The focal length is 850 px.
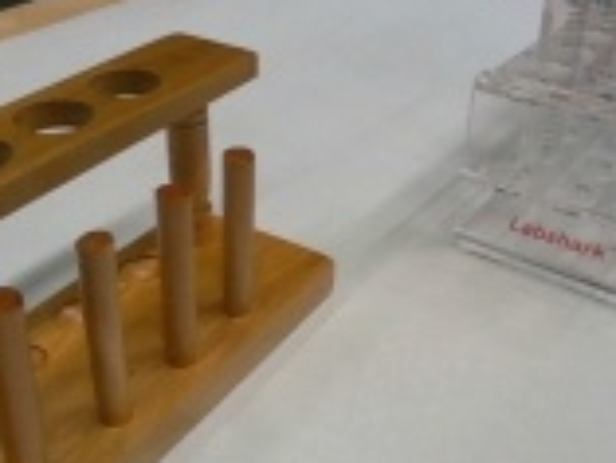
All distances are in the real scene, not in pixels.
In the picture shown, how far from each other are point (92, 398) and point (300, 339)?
0.077 m

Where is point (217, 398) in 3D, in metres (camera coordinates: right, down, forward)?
(-0.028, 0.051, 0.260)

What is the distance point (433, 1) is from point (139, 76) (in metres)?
0.393

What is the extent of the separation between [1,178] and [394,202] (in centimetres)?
20.1

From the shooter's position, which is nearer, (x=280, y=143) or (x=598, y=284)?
(x=598, y=284)

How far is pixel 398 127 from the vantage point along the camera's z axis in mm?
437

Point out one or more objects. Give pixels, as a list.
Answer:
- clear rack (598, 182)

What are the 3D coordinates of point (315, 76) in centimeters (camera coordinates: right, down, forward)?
(0.5, -8.9, 49.1)

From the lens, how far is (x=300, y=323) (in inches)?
11.73

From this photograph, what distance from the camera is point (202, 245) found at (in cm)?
31.0

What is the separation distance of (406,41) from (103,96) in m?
0.331

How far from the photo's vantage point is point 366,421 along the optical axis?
0.849 ft

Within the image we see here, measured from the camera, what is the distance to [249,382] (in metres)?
0.272

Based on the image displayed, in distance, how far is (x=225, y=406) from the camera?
0.263 meters

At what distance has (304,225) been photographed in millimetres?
354

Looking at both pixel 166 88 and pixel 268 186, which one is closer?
pixel 166 88

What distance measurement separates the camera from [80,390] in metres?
0.243
